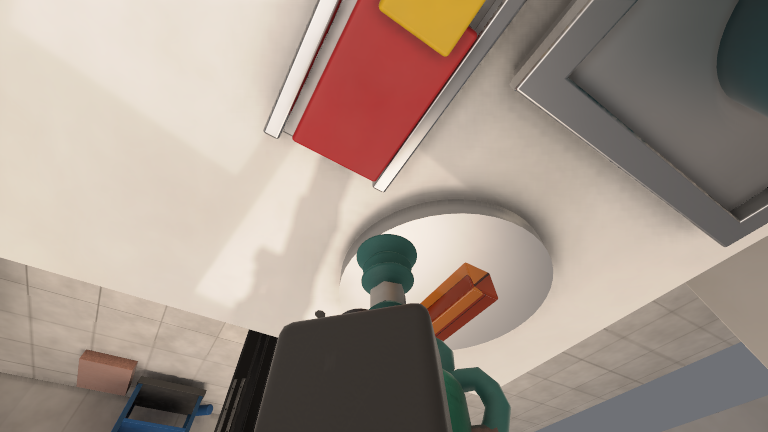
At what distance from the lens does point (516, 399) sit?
2.49 metres

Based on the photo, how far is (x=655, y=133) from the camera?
0.672 feet

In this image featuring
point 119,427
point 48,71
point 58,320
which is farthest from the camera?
point 119,427

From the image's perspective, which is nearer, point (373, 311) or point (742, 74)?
point (373, 311)

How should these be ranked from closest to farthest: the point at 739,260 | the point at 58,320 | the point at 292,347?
the point at 292,347 → the point at 739,260 → the point at 58,320

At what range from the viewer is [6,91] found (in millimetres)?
195

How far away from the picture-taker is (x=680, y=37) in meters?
0.17

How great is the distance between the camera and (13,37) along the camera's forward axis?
17.8 centimetres

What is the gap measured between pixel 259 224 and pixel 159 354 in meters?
2.30

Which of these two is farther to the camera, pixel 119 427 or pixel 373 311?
pixel 119 427

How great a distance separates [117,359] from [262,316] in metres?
2.35

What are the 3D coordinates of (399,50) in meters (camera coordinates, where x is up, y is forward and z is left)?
(0.074, 0.146, -0.007)

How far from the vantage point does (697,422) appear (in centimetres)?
280.1

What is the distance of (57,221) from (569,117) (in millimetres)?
374

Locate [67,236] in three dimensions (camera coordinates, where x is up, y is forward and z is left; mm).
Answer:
(-17, 266, 259)

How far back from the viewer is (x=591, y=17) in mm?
154

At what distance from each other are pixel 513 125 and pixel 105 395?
3163 mm

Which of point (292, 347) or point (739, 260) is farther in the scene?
point (739, 260)

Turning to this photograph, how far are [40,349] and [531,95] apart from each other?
9.418 ft

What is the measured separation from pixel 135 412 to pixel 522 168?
310.2 cm

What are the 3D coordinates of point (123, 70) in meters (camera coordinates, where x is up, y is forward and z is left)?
(0.085, 0.190, 0.151)

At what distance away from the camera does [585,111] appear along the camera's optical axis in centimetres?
18.3

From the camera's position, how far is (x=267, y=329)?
0.35 metres
